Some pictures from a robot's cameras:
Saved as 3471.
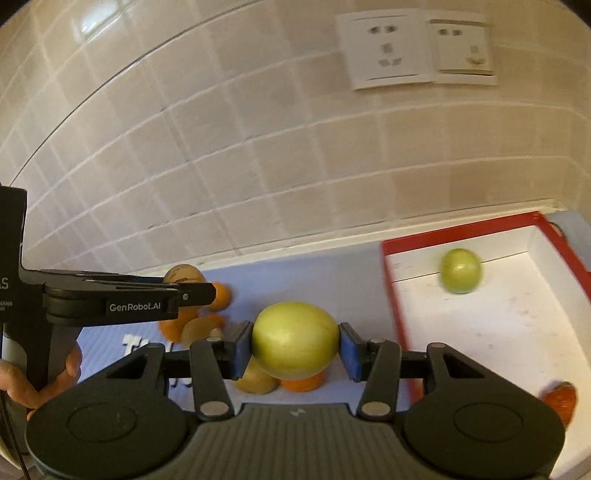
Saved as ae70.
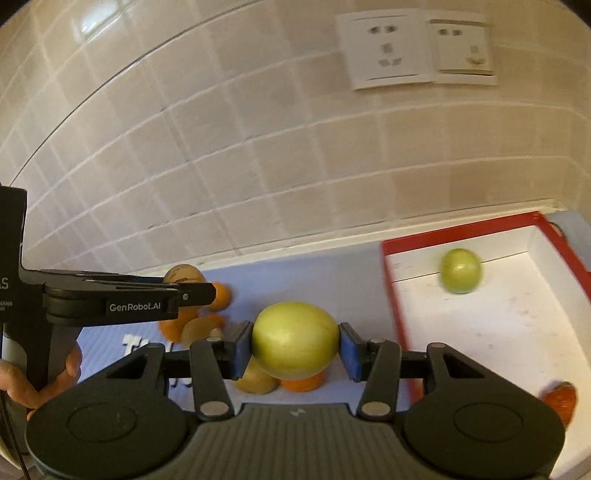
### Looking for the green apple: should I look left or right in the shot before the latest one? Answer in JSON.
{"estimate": "right"}

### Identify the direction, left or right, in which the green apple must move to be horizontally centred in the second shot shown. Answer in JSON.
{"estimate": "left"}

